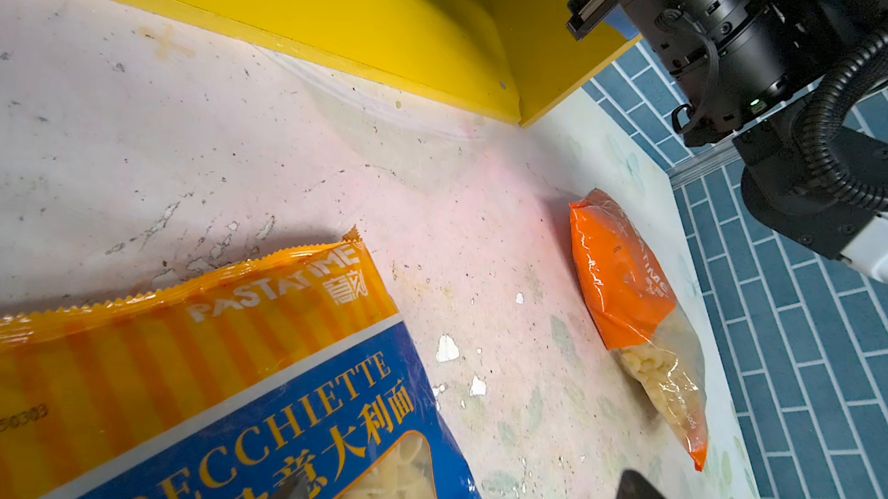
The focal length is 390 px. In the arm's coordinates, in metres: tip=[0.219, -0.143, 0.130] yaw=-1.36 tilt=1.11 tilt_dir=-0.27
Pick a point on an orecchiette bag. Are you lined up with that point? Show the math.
Orecchiette bag: pixel (124, 422)
Spot straight below the gripper: (268, 483)
Offset right in the image ≈ -0.061 m
Offset up in the image ≈ 0.018 m
Image right, in the arm's axes = (cos(yaw), sin(yaw)) = (cos(-1.36), sin(-1.36)) = (0.209, -0.978)
Image up, in the arm's axes = (-sin(yaw), cos(yaw)) = (0.978, 0.209)
Move = offset right × image right + offset up × image up = -0.061 × (0.209, -0.978) + 0.018 × (0.978, 0.209) = (0.005, 0.063) m
Target = tip + move = (0.219, -0.143) + (0.005, 0.063) = (0.224, -0.080) m
Distance to move = √(0.005² + 0.063²) = 0.063 m
Lined up (within 0.02 m)? 0.063 ≥ 0.02, so no
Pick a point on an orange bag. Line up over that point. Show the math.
Orange bag: pixel (646, 330)
Spot straight below the gripper: (268, 483)
Offset right in the image ≈ 0.324 m
Offset up in the image ≈ 0.119 m
Image right, in the arm's axes = (cos(yaw), sin(yaw)) = (cos(-1.36), sin(-1.36)) = (0.209, -0.978)
Image up, in the arm's axes = (-sin(yaw), cos(yaw)) = (0.978, 0.209)
Move = offset right × image right + offset up × image up = 0.324 × (0.209, -0.978) + 0.119 × (0.978, 0.209) = (0.184, -0.292) m
Target = tip + move = (0.219, -0.143) + (0.184, -0.292) = (0.403, -0.435) m
Distance to move = √(0.184² + (-0.292)²) = 0.345 m
Already lined up (within 0.02 m)? 0.345 ≥ 0.02, so no
